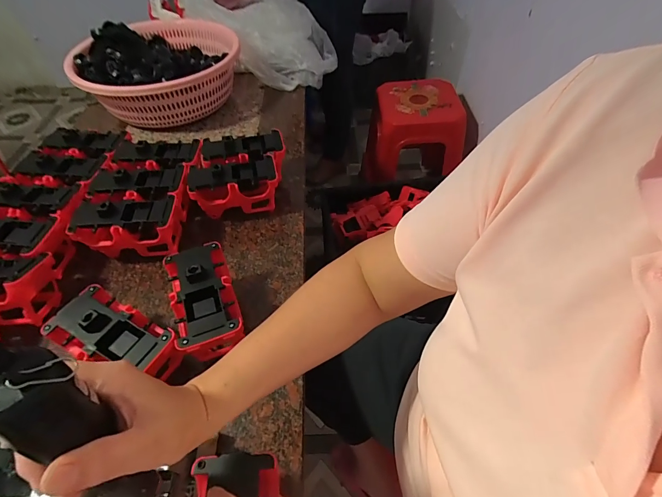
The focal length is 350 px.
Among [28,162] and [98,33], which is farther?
[98,33]

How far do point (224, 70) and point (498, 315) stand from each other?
2.741 ft

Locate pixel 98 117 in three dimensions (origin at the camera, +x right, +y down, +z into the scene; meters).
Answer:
(-0.616, -0.346, 0.919)

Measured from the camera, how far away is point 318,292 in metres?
0.34

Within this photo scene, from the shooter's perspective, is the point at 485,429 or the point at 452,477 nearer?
the point at 485,429

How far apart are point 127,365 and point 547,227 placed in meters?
0.27

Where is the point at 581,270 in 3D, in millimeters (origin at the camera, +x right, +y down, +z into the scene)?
(128, 11, 178)

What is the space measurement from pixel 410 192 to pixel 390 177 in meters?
0.42

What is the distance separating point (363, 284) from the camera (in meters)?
0.35

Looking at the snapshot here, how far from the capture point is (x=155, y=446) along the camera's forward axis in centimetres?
21.0

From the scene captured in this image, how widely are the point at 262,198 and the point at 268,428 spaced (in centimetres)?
37.8

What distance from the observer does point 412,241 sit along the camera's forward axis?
301 millimetres

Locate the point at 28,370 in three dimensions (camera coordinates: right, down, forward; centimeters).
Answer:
(-14.1, 5.7, 16.1)

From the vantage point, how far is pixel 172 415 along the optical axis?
23.2 centimetres

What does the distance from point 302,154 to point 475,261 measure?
62.7 centimetres

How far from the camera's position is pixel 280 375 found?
11.98 inches

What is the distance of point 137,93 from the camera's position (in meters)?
0.74

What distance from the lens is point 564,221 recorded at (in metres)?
0.19

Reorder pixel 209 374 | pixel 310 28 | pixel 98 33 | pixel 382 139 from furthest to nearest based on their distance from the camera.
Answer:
pixel 382 139 → pixel 310 28 → pixel 98 33 → pixel 209 374

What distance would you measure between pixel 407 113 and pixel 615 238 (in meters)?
1.14

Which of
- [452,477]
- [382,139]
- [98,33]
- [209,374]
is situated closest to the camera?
[452,477]

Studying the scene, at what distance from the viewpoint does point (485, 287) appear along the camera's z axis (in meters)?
0.22

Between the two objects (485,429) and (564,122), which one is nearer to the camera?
(564,122)
